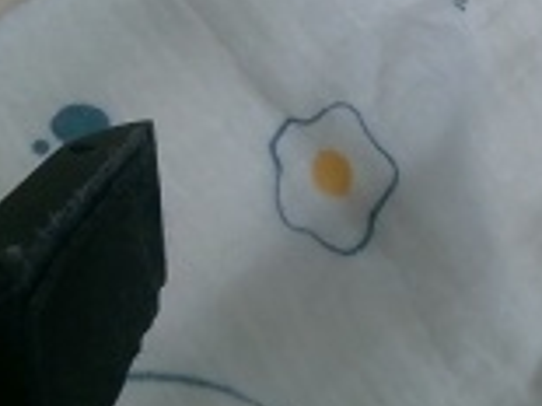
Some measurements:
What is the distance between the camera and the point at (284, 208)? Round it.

6 inches

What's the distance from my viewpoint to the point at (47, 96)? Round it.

6 inches

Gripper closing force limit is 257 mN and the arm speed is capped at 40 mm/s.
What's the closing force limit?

The closing force limit is 257 mN.

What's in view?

A white printed cloth and a dark, angular gripper part at the left edge.

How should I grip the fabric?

Pinch a raised fold gently and lift slowly so it doesn't snag or tear.

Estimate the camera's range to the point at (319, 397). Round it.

6 inches

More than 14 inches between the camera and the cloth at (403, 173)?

No

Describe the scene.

A white cloth with soft creases fills the view, printed with a wavy blue outline around a yellow-orange dot, along with blue spots and a curved blue line. A dark, angular piece, likely part of the gripper, reaches in from the left. The image is dim and a little blurry.

